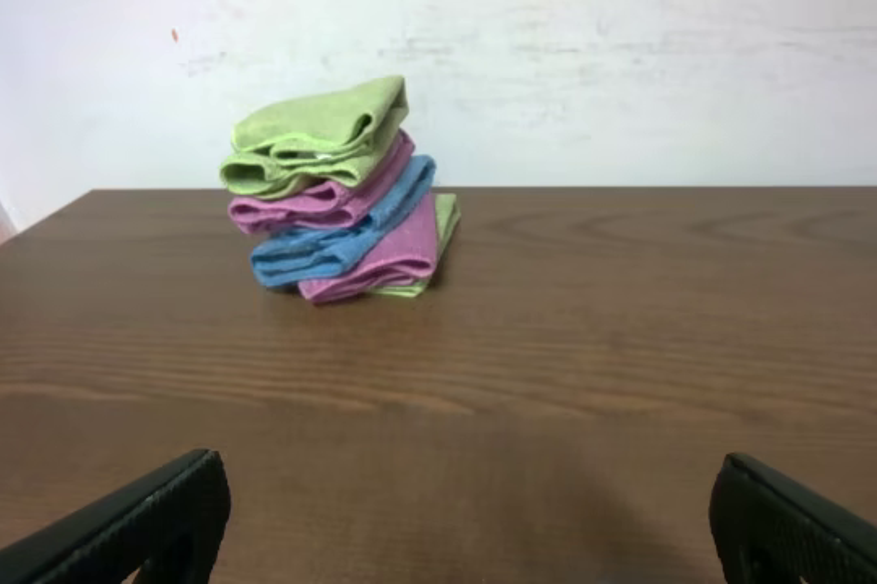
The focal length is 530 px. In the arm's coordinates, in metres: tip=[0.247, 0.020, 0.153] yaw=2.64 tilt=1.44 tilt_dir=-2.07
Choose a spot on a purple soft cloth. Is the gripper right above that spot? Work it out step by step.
Purple soft cloth: at (324, 201)
Where the gripper would land: below the image
Error right in the image: about -0.108 m
Error up in the image: about 0.307 m
Image right, in the arm's axes = (cos(yaw), sin(yaw)) = (cos(2.64), sin(2.64)) = (-0.877, 0.481)
Image up, in the arm's axes = (-sin(yaw), cos(yaw)) = (-0.481, -0.877)
Move = error right * image right + error up * image up = -0.108 * (-0.877, 0.481) + 0.307 * (-0.481, -0.877) = (-0.053, -0.321) m
New position = tip + move = (0.247, 0.020) + (-0.053, -0.321) = (0.194, -0.301) m
Length of the move = sqrt((-0.053)^2 + (-0.321)^2) = 0.325 m
Lined up (within 0.02 m)? 0.325 >= 0.02, so no
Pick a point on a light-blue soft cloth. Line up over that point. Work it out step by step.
Light-blue soft cloth: at (307, 250)
Where the gripper would land: below the image
Error right in the image: about -0.123 m
Error up in the image: about 0.294 m
Image right, in the arm's axes = (cos(yaw), sin(yaw)) = (cos(2.64), sin(2.64)) = (-0.877, 0.481)
Image up, in the arm's axes = (-sin(yaw), cos(yaw)) = (-0.481, -0.877)
Move = error right * image right + error up * image up = -0.123 * (-0.877, 0.481) + 0.294 * (-0.481, -0.877) = (-0.034, -0.317) m
New position = tip + move = (0.247, 0.020) + (-0.034, -0.317) = (0.213, -0.297) m
Length of the move = sqrt((-0.034)^2 + (-0.317)^2) = 0.319 m
Lined up before moving (within 0.02 m)? 0.319 >= 0.02, so no
